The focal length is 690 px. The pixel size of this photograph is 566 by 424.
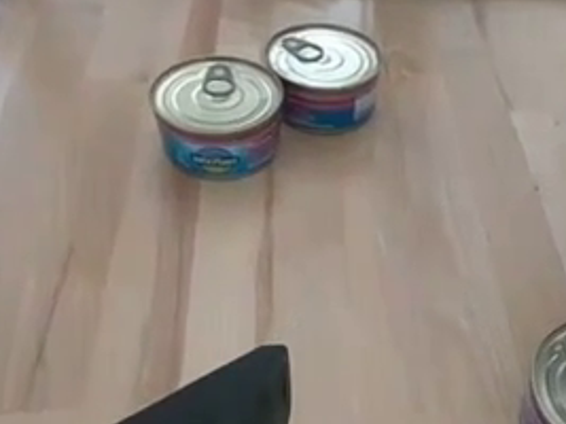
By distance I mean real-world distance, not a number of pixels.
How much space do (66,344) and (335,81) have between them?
249 mm

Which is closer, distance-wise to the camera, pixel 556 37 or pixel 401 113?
pixel 401 113

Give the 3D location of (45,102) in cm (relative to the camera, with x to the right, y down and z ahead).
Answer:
(-16.6, -7.8, 55.4)

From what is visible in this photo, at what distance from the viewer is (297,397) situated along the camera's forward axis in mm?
367

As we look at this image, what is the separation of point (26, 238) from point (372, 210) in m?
0.212

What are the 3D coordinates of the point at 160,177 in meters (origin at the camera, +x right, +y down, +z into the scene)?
(-0.078, -0.023, 0.494)

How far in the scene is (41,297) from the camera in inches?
16.67

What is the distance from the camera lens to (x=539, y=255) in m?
0.433

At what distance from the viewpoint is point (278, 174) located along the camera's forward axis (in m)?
0.494

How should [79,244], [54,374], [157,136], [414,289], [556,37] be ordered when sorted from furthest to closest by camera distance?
[556,37] > [157,136] > [79,244] > [414,289] > [54,374]

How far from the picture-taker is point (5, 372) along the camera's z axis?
38.9 centimetres

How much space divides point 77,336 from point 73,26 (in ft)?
1.053

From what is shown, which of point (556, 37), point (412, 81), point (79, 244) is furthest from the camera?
point (556, 37)

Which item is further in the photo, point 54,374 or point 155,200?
point 155,200

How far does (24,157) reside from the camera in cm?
51.1

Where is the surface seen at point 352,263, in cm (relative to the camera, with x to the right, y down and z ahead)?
(4.5, 3.3, 43.3)

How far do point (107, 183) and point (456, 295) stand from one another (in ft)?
0.796

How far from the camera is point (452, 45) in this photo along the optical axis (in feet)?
2.020

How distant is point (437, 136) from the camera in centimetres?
52.4

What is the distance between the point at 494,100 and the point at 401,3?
0.167 meters

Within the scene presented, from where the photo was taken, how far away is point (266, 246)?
0.446 metres

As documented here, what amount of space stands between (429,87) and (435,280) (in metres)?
0.211

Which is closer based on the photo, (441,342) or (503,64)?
(441,342)
